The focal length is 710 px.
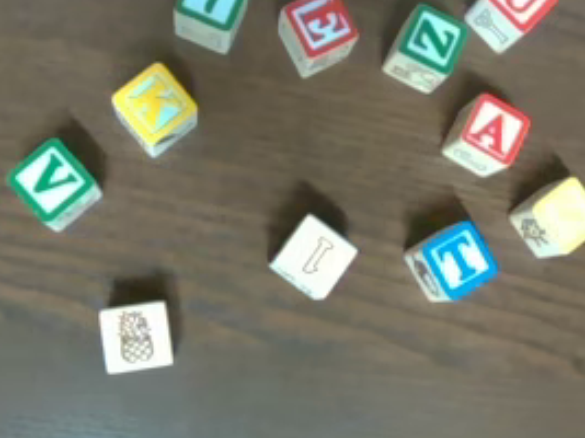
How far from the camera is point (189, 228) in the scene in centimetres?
36.5

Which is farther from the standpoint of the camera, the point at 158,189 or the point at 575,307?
the point at 575,307

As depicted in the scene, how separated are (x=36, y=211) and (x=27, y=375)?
83 millimetres

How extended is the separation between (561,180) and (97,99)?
0.243 m

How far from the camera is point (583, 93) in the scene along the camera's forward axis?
40.7 centimetres

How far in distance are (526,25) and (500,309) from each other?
0.150 meters

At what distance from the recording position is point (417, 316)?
1.234 feet

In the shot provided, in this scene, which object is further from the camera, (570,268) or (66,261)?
(570,268)

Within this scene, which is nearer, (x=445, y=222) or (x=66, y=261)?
(x=66, y=261)

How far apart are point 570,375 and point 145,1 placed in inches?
11.93

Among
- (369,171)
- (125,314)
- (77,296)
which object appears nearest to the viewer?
(125,314)

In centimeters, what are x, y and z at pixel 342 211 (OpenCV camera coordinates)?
(2.7, -0.4, 37.8)

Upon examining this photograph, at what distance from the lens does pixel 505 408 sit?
0.377 meters

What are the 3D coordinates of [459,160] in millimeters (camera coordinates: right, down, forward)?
(89, -31, 385)

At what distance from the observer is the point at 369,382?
36.8cm

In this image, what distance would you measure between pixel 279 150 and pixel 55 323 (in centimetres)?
14.4

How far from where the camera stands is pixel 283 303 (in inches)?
14.45

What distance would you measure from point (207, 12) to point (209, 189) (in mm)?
88

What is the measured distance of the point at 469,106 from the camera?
1.214 feet

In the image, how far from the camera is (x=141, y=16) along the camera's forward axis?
376 millimetres

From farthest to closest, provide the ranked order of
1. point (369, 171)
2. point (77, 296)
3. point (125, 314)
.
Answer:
1. point (369, 171)
2. point (77, 296)
3. point (125, 314)

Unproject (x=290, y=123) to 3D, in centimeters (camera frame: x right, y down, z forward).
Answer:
(-0.1, -5.0, 38.0)

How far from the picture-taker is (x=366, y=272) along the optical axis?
375 millimetres
